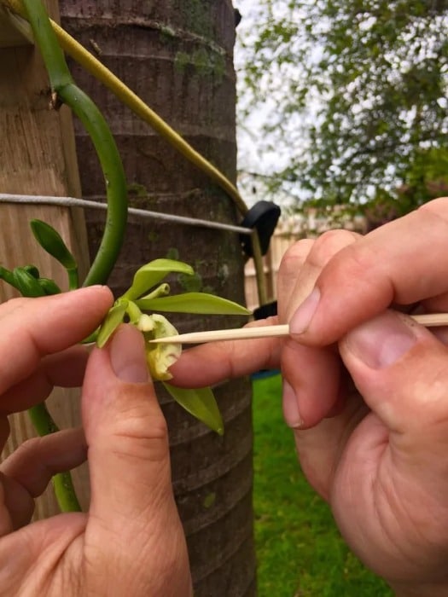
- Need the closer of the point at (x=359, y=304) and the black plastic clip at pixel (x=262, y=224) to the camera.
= point at (x=359, y=304)
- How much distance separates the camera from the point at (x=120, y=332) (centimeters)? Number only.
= 45.4
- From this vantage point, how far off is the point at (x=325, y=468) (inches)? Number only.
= 22.0
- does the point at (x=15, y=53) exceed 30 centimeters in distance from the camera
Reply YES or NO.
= YES
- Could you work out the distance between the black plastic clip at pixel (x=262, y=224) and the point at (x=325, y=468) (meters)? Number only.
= 0.203
